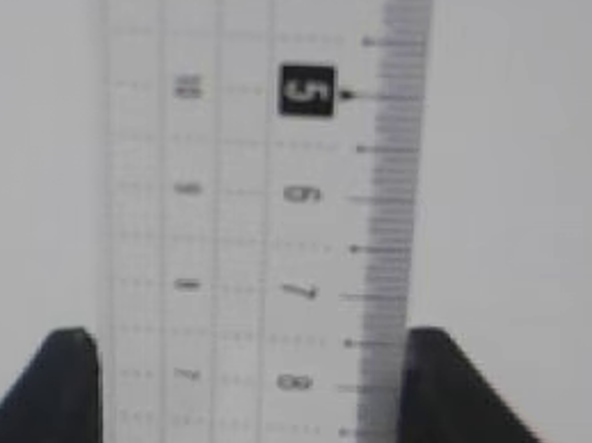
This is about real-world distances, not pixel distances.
<question>Please determine how far apart the point at (536, 215) and the point at (250, 396) are. No need to be exact. Spell it out.</question>
<answer>Forty-four centimetres</answer>
<question>Taking 110 centimetres as the threshold, is the point at (56, 202) beyond it from the camera? Yes or no?</question>
<answer>No</answer>
<question>How long would a straight line from the point at (56, 202) to the point at (442, 416) be? No need to be exact. Spell it out.</question>
<answer>Forty-three centimetres</answer>
<question>How far back is the point at (536, 215) relative to the point at (110, 407), as seen by the camera? No need to be exact. Spell it out.</question>
<answer>Forty-two centimetres</answer>
<question>For the point at (513, 53) and the point at (442, 416), how much farther from the camera is the first? No need to be exact. Spell it out.</question>
<answer>Fifty-nine centimetres</answer>
<question>Find the depth of the point at (250, 396). No need to be exact. Spell it out.</question>
<answer>Eleven centimetres</answer>
<question>Estimate the distance that separates the point at (110, 407) and the point at (513, 53). No need to be exact. Spell it out.</question>
<answer>Sixty-one centimetres</answer>
<question>Depth of the point at (225, 229) from the viewer? No need to be exact. Spell it out.</question>
<answer>Ten centimetres</answer>
